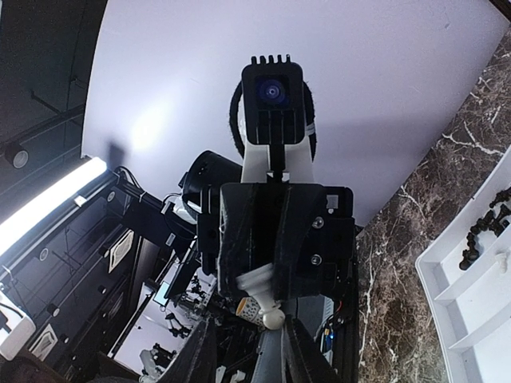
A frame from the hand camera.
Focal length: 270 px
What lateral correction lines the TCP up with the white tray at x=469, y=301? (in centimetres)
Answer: Right 28.6 centimetres
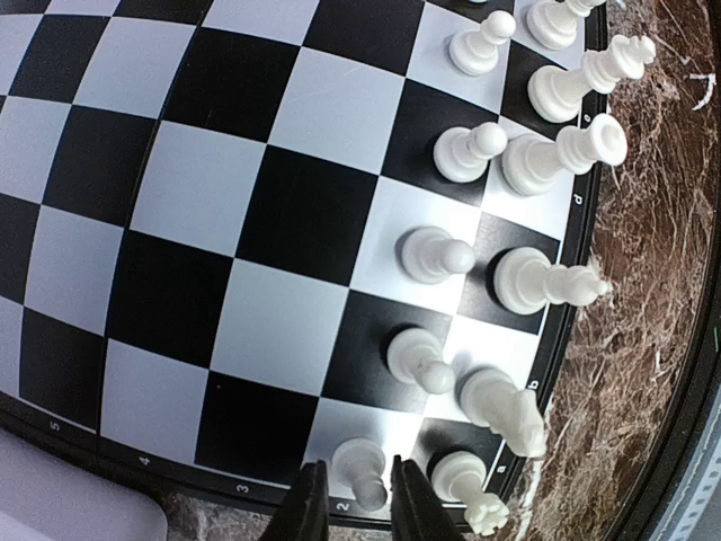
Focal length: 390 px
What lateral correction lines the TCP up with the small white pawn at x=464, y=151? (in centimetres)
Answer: Right 2.8 centimetres
